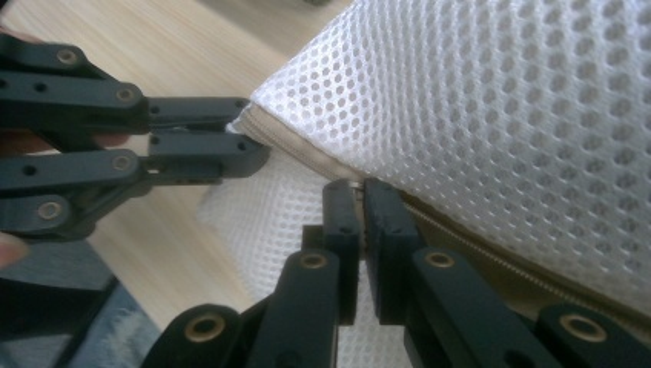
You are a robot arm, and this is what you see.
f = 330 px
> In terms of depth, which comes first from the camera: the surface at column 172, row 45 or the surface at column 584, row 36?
surface at column 584, row 36
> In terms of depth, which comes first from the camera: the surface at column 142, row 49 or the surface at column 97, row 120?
surface at column 97, row 120
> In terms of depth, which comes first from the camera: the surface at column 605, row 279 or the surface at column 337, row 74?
surface at column 605, row 279
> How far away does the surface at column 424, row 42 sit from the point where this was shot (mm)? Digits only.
79
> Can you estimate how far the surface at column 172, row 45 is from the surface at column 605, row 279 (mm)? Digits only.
251
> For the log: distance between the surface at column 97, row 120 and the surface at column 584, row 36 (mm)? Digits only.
141
